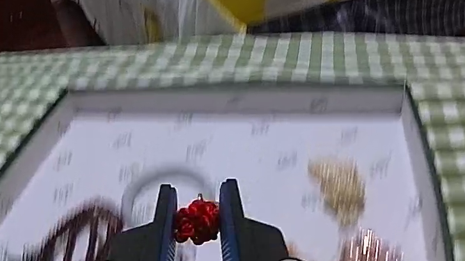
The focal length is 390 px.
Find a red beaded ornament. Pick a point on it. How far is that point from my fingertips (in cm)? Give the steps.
Where the fingertips would meet: pixel (198, 208), depth ~ 12.9 cm
Red beaded ornament: pixel (197, 224), depth ~ 11.7 cm
Forward = object depth - fingertip depth = 11.7 - 12.9 = -1.2 cm
Right of the fingertips ~ -0.1 cm
Down from the fingertips ~ 0.2 cm
Straight-line distance = sqrt(forward**2 + right**2 + down**2) = sqrt((-1.2)**2 + (-0.1)**2 + 0.2**2) = 1.2 cm
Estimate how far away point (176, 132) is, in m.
0.35
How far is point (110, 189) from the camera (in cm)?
31.0
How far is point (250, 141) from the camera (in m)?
0.33
